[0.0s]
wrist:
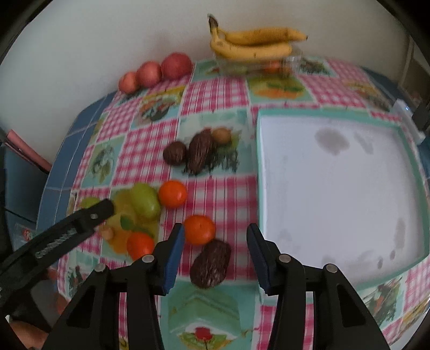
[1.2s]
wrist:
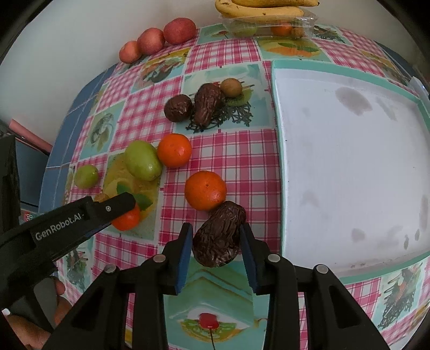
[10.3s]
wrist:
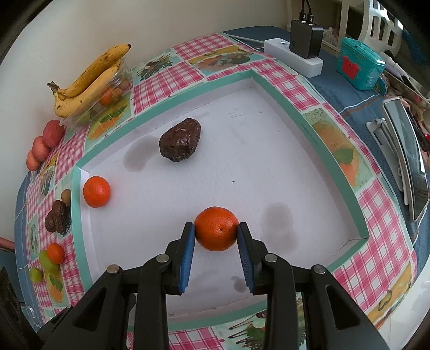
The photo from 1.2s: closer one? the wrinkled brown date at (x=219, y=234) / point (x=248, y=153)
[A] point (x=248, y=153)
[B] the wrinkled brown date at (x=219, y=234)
[B]

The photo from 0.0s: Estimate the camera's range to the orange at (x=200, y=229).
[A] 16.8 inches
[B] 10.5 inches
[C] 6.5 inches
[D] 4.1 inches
[C]

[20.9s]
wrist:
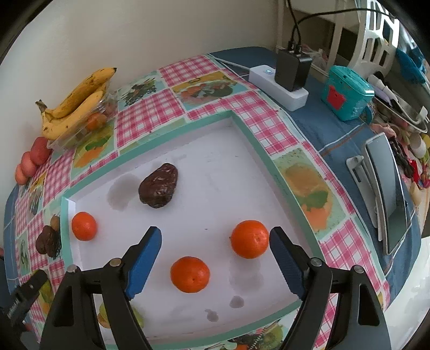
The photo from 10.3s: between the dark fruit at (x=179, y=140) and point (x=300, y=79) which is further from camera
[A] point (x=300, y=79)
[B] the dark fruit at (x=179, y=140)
[A]

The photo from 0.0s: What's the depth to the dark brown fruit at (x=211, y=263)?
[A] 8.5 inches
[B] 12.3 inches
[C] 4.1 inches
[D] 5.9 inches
[D]

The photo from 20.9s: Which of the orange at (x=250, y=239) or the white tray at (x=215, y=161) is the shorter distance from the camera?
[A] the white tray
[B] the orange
[B]

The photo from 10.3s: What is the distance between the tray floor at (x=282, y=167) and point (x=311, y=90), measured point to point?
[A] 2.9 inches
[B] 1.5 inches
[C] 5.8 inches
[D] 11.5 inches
[C]

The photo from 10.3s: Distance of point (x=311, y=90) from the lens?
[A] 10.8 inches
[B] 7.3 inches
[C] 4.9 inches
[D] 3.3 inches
[B]

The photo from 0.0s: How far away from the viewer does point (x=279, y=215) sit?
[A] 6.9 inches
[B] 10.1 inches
[A]

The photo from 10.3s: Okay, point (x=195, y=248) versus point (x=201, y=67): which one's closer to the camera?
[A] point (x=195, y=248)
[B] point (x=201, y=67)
[A]

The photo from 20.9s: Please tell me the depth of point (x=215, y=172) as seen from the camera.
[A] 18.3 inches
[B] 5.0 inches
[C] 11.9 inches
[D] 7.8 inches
[D]

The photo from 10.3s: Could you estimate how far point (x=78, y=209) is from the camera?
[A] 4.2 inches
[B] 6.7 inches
[B]

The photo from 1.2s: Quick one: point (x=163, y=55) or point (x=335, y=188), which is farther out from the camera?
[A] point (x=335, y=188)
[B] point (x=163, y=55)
[B]

